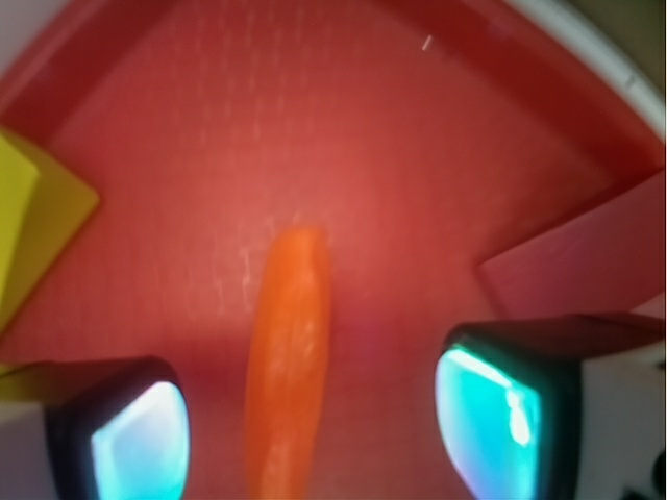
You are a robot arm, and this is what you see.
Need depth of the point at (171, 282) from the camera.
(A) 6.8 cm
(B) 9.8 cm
(B)
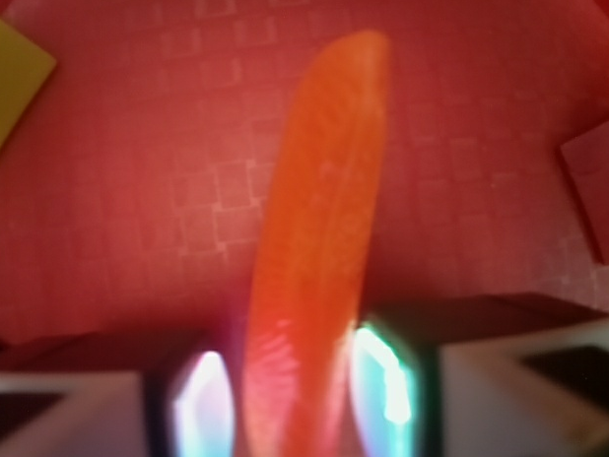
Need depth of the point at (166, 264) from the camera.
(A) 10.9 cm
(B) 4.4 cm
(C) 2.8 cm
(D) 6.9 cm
(D)
